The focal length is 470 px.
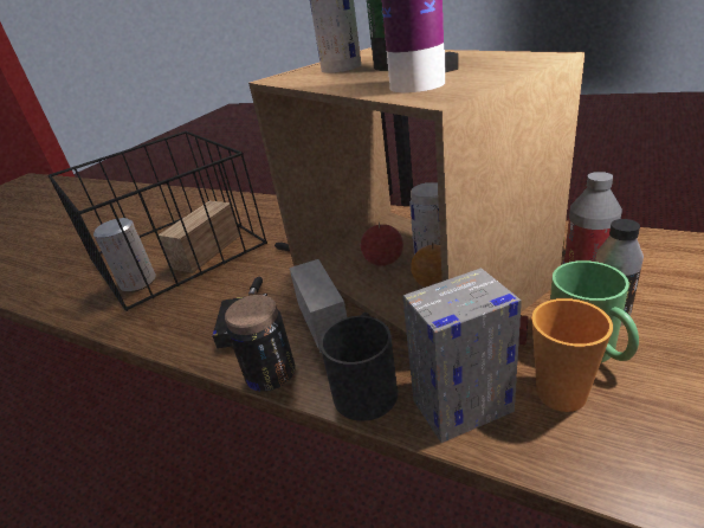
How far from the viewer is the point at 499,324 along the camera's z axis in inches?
17.53

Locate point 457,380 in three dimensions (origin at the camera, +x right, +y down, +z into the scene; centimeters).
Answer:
(10.3, 11.4, 46.1)

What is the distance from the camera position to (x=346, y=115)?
799mm

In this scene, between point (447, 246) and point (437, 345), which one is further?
point (447, 246)

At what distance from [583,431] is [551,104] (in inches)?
13.91

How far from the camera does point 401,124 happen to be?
2402 millimetres

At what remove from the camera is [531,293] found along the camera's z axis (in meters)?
0.658

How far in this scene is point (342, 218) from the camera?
875mm

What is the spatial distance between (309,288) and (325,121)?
29.8cm

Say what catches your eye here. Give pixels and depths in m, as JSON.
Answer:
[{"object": "jar", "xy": [259, 342], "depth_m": 0.550}, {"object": "box", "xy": [463, 352], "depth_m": 0.445}, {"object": "block", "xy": [199, 236], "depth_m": 0.877}, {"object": "bottle", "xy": [591, 218], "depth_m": 0.633}]

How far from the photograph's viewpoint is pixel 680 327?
59.4 cm

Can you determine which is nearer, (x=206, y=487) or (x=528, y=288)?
(x=528, y=288)

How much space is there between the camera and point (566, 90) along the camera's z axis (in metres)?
0.535

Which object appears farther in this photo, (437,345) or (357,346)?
(357,346)

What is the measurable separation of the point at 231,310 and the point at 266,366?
80 millimetres

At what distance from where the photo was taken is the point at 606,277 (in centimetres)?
56.9

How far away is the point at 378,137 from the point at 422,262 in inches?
11.62

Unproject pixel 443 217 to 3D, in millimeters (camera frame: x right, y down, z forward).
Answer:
(93, -48, 481)
